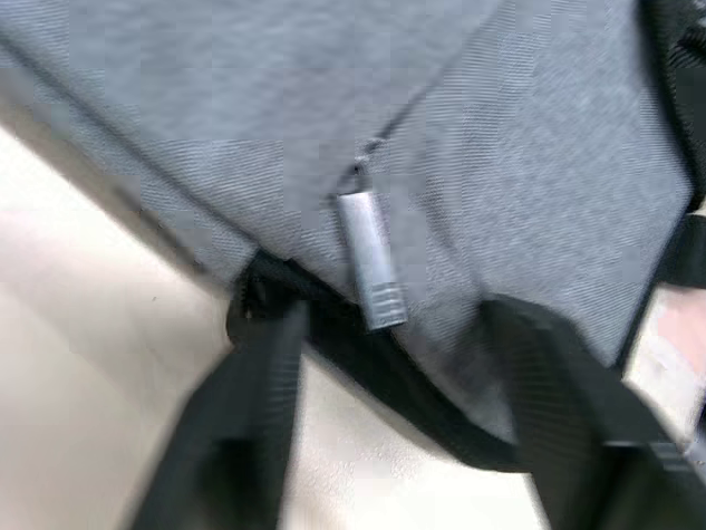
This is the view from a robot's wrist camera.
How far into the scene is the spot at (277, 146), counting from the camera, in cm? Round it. Maybe 10 cm.
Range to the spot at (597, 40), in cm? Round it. I'd say 13 cm.
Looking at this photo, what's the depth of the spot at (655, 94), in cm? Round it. Maybe 14 cm.
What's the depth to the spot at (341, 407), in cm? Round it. I'd say 11 cm.
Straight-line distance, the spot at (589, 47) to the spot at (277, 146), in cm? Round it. The distance is about 10 cm.
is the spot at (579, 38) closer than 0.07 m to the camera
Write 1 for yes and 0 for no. 0
